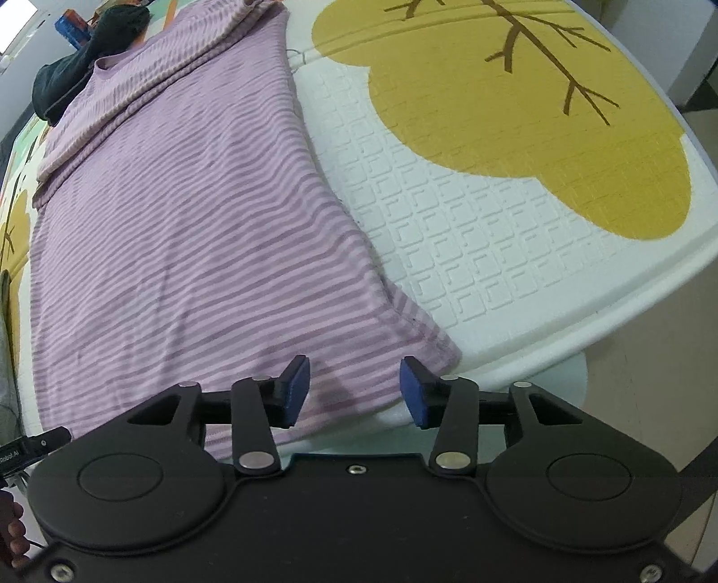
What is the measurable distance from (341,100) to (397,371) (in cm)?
19.7

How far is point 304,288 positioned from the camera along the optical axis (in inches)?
7.57

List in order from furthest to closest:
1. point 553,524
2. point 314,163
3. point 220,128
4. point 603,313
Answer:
point 220,128 > point 314,163 > point 603,313 > point 553,524

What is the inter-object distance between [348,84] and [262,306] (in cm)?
18.1

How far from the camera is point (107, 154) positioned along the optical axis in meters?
0.286

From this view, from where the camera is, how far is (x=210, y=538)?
35mm

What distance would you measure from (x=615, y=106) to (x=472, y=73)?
4.95 inches

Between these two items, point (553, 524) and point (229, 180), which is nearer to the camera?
point (553, 524)

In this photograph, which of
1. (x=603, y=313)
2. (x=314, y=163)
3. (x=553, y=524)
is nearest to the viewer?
(x=553, y=524)

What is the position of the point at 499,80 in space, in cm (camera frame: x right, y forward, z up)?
(10.9, 20.8, 15.6)

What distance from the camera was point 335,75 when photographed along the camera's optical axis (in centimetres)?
23.7

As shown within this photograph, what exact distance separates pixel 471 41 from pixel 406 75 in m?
0.077

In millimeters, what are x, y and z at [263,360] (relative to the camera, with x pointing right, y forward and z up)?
(-54, 186, -46)

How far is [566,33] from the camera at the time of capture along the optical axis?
0.209 m

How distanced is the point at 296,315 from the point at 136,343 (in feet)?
0.461

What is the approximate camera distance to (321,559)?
0.111ft

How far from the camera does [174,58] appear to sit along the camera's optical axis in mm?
285

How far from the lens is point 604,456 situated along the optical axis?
4.6cm

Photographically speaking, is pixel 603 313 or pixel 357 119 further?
pixel 357 119

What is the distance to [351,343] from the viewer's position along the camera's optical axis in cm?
17.8

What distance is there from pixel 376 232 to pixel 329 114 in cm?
10.5

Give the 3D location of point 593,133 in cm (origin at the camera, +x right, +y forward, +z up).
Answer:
(17.4, 18.3, 11.0)

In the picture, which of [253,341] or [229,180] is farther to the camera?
[229,180]
